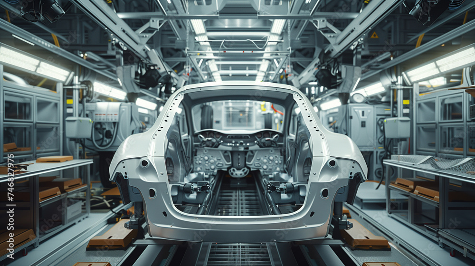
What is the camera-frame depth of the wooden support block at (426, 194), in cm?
327.0
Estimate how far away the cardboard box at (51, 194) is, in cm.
325.4
